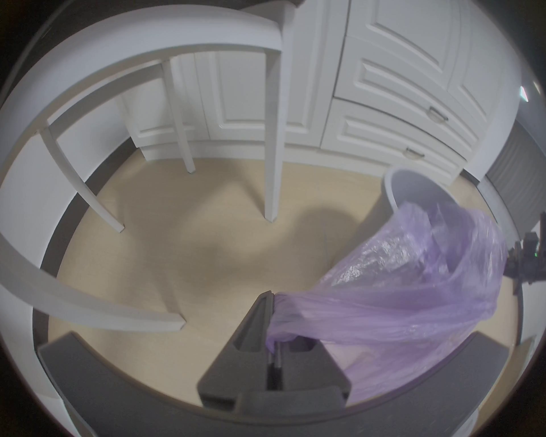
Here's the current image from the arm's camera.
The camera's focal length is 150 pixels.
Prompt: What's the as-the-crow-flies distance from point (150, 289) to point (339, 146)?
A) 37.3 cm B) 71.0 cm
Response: B

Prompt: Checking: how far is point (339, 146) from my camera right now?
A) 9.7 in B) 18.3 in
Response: B

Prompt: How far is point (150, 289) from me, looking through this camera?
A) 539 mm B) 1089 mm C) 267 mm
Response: C

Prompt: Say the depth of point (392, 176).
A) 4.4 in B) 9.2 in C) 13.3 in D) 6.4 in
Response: D

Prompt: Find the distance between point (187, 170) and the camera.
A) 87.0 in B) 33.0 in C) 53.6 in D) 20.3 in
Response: D

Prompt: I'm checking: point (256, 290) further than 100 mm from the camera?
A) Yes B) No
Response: A

